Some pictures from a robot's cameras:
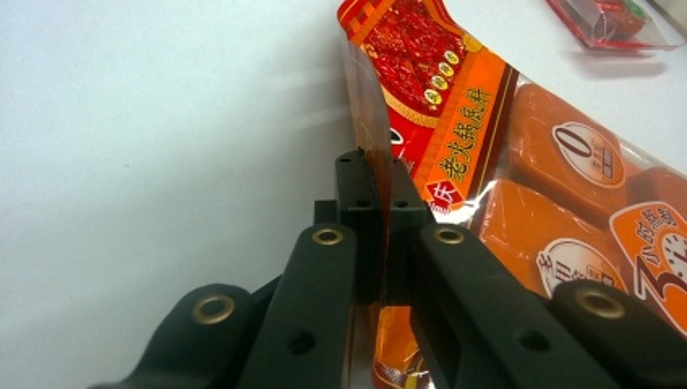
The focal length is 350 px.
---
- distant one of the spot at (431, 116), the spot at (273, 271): the spot at (431, 116)
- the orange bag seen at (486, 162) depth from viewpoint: 5.5 in
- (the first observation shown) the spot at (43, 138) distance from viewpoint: 4.1 in
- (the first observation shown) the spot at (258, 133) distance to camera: 5.1 in
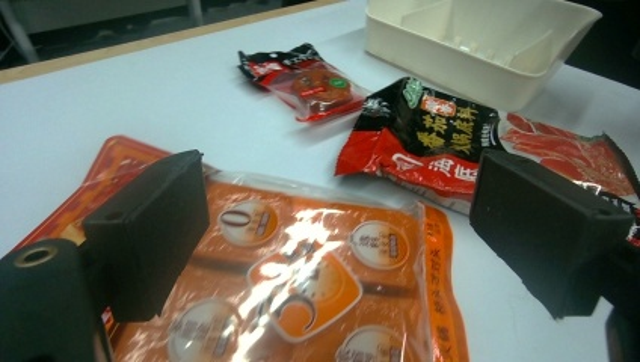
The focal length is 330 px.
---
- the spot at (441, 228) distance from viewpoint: 9.1 in
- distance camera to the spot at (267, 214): 8.1 in
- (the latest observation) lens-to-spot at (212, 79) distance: 14.2 in
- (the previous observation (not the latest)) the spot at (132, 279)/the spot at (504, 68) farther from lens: the spot at (504, 68)
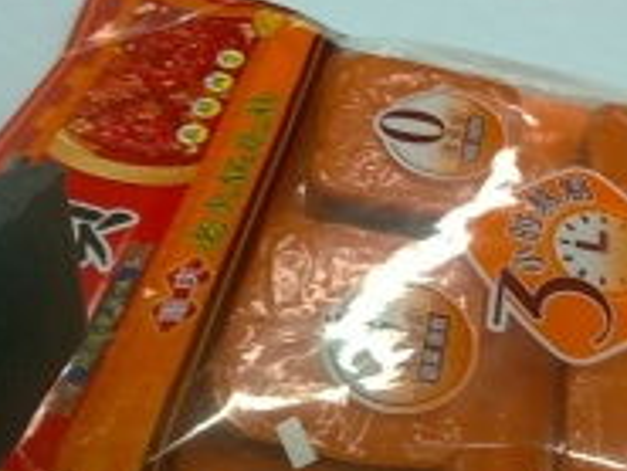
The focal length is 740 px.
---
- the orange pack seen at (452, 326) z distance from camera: 6.7 in
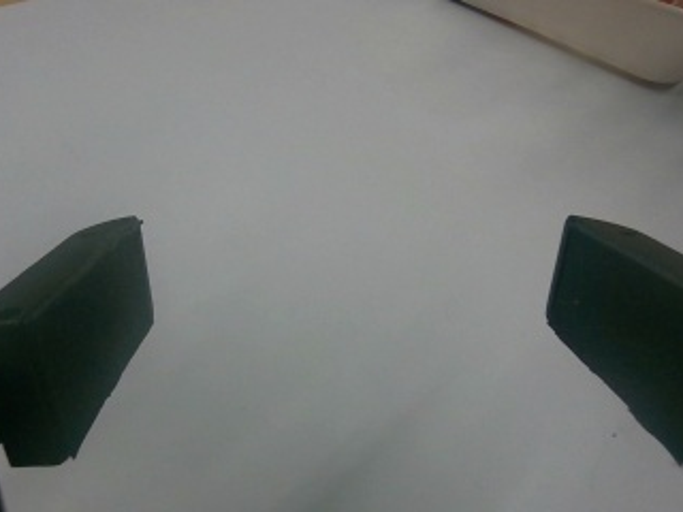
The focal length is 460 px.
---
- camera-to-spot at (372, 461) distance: 6.0 in
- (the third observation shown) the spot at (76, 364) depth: 7.0 in
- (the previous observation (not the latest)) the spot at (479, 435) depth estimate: 6.2 in
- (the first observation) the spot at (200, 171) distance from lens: 4.5 in
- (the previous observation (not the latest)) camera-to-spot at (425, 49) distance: 9.9 in
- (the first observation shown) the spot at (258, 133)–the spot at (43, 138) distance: 2.5 in
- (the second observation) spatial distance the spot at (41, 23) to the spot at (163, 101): 59.3 in
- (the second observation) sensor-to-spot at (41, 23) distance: 52.0 in
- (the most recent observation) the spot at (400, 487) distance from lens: 5.8 in
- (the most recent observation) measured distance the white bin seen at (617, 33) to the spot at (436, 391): 12.1 in
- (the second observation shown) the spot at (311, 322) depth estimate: 6.3 in
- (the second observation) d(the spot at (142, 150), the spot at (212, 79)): 5.7 in
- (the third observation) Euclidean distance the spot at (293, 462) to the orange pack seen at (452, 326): 1.9 in
